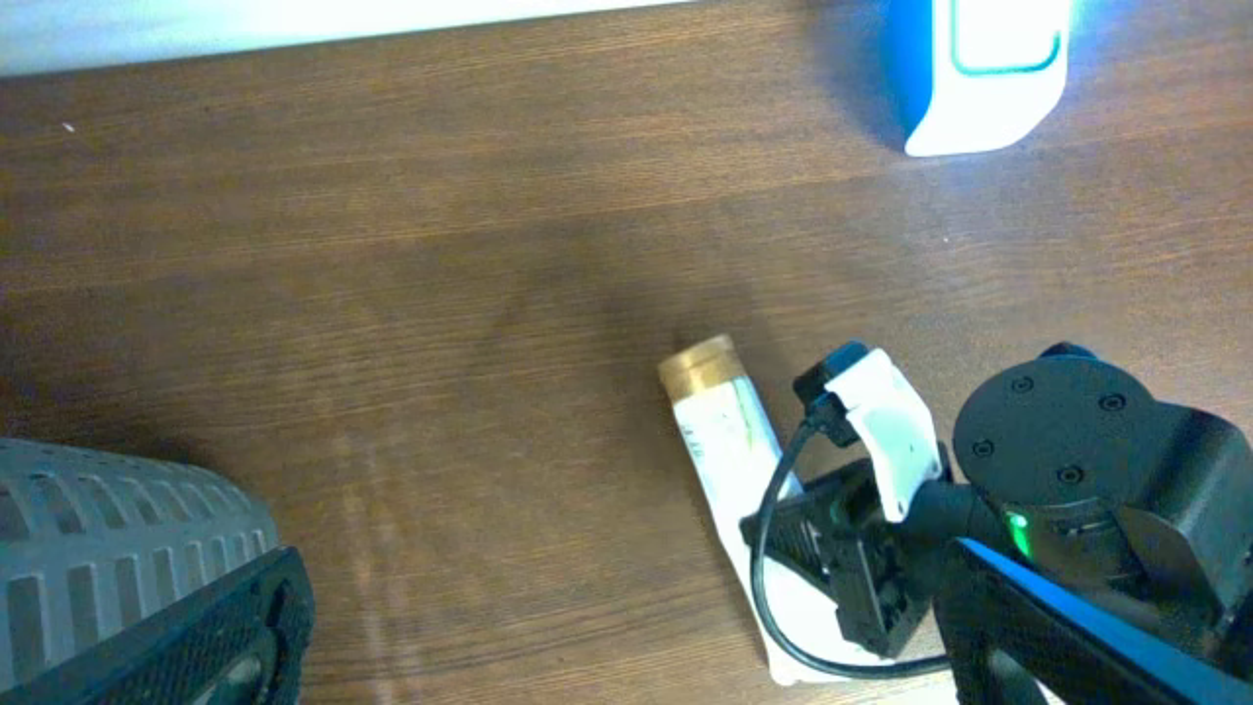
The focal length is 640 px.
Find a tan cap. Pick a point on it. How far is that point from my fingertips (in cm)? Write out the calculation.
Where the fingertips would meet: pixel (623, 579), depth ≈ 9.5 cm
Tan cap: pixel (694, 371), depth ≈ 38.3 cm
Ahead = object depth − fingertip depth = 38.3 − 9.5 = 28.8 cm
Right of the fingertips ≈ 3.9 cm
Down from the fingertips ≈ -2.4 cm
Distance = √(ahead² + right² + down²) = √(28.8² + 3.9² + (-2.4)²) = 29.2 cm
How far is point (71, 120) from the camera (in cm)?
41.6
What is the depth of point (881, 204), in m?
0.447
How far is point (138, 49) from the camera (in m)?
0.418
